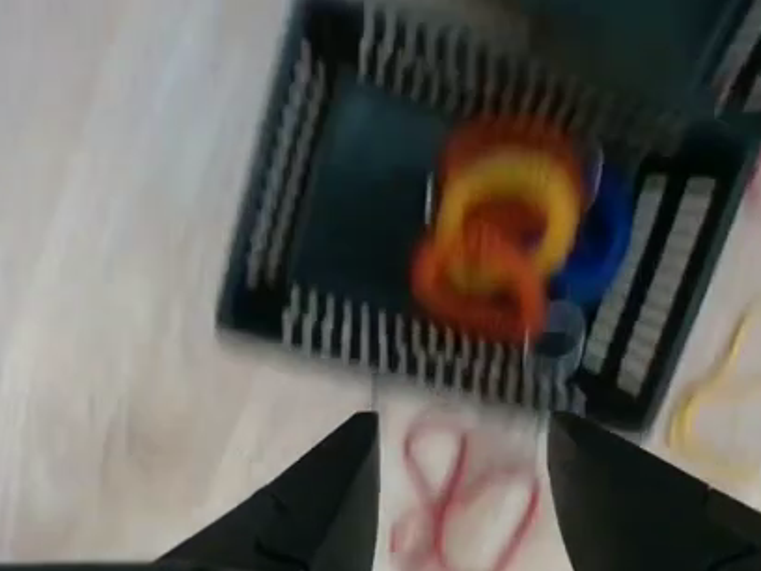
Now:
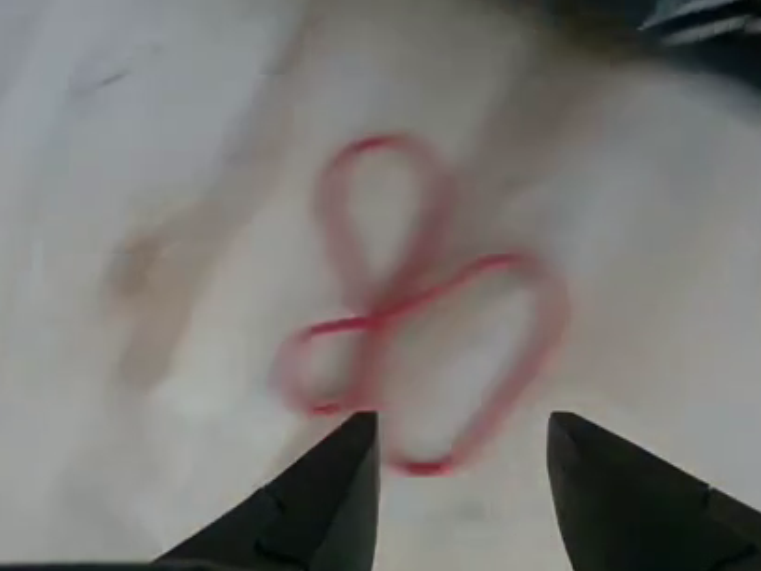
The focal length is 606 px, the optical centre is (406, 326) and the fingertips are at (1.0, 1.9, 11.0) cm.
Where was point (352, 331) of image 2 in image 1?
[425, 517]
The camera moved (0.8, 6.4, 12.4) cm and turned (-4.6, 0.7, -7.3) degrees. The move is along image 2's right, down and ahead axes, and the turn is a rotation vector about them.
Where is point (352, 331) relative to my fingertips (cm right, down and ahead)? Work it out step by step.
Match in image 1: (425, 517)
Lens distortion: small
With the camera's turn undone = (425, 517) rotated by (4.6, -0.7, 7.3) degrees = (396, 465)
Parallax in y = 465 - 331 = 134 px
Pixels from centre = 465 - 326 = 139 px
Depth = (focal length · move down - pixels from centre · move ahead) / parallax = (606 · 6.4 - 139 · 12.4) / 134 = (3878.4 - 1723.6) / 134 = 2154.8 / 134 = 16.1 cm
Right of the camera = (x - centre x) · depth / focal length = (352 - 406) · 16.1 / 606 = -1.4 cm
Down from the camera = (y - centre y) · depth / focal length = (331 - 326) · 16.1 / 606 = 0.1 cm
From the fingertips = (right, down, depth) - fingertips = (-1.4, 0.1, 16.1) - (1.0, 1.9, 11.0) = (-2.4, -1.8, 5.1) cm
Is that point where the fingertips would close? no
